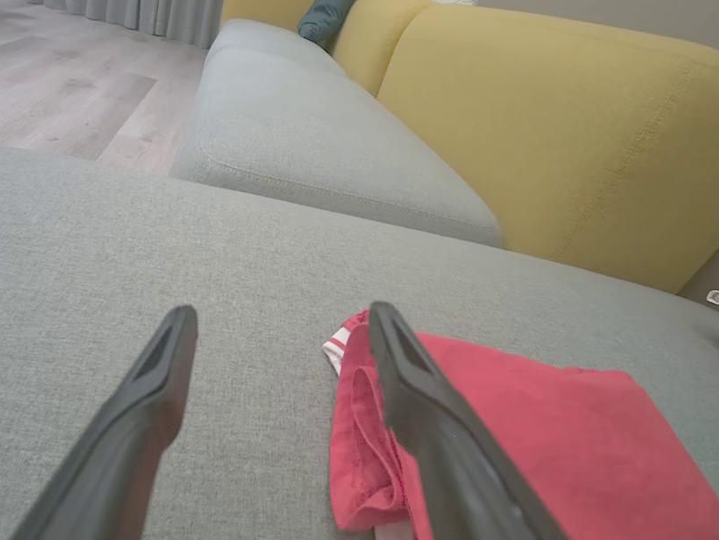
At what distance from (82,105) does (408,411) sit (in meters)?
1.883

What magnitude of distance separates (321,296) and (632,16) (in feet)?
3.964

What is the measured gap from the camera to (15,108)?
50.46 inches

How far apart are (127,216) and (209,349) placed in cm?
16.1

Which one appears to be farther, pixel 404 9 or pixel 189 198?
pixel 404 9

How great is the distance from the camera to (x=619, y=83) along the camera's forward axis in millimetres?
727

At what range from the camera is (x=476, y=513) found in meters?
0.062

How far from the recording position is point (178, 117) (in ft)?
5.744

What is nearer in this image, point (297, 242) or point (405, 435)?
point (405, 435)

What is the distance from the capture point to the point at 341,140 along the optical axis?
2.537ft

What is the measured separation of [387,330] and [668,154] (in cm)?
75.8

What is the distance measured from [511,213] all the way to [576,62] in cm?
27.4

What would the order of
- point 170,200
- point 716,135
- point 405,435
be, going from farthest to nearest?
point 716,135 → point 170,200 → point 405,435

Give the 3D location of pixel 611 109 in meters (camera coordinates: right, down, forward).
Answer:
(0.374, -0.241, 0.722)

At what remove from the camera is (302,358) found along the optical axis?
0.864ft

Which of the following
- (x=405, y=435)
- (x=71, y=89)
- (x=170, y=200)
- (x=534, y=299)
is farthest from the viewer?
(x=71, y=89)

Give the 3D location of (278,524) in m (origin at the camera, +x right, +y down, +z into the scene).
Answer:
(-0.035, 0.112, 0.183)

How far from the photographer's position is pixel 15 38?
1.969 m

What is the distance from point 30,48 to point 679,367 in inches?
106.44

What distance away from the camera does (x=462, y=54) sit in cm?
115.9

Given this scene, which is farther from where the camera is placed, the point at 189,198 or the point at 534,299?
the point at 534,299

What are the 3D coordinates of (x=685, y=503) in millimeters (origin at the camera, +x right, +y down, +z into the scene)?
(160, 115, 234)

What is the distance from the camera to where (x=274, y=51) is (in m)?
1.561
